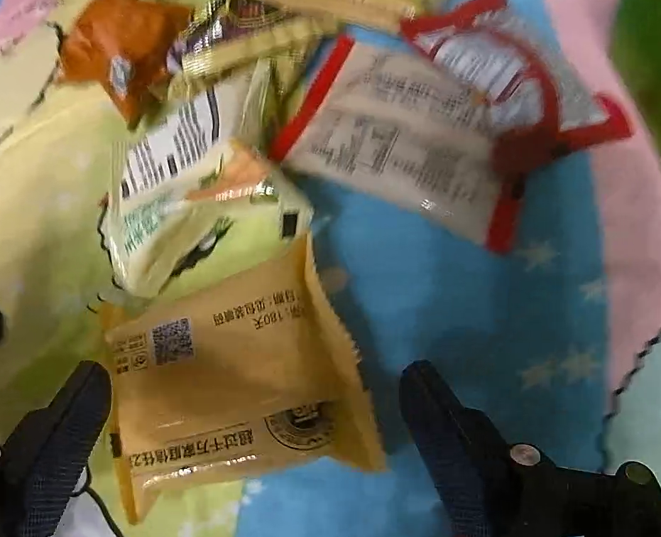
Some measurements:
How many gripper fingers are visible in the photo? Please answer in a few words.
Two gripper fingers
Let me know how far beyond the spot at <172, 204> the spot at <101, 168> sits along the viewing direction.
58 millimeters
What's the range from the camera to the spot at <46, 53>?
249 millimeters
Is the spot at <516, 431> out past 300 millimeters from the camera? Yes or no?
no
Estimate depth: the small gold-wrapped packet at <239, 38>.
149 millimeters
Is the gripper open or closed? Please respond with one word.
Open
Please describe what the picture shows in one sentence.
Several packaged items in variously coloured wrappers lie on a colourful patterned fabric, with two dark gripper fingers visible at the lower edge of the view.
